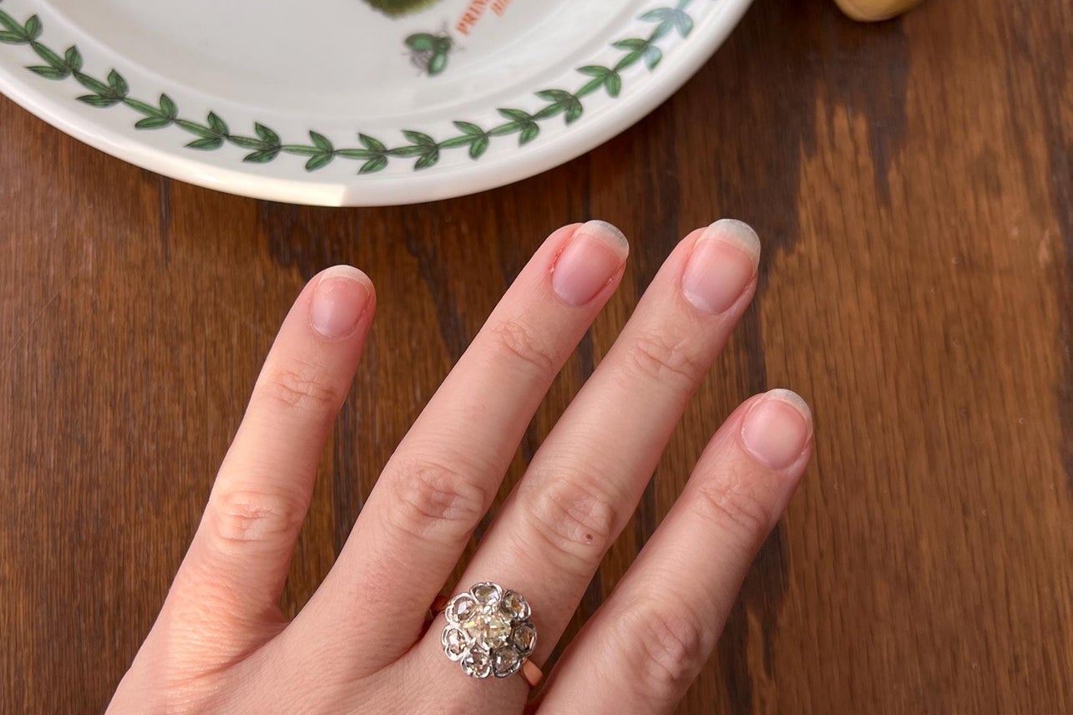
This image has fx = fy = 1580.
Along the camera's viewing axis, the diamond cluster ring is 24.8 cm out.
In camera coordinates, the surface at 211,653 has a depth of 25.3 cm.
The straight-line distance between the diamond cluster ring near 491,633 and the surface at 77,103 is 11.5 cm.
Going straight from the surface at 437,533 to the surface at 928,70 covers 13.7 cm.
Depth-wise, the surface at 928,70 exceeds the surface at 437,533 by 5.2 cm.
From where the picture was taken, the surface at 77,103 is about 27.1 cm away.
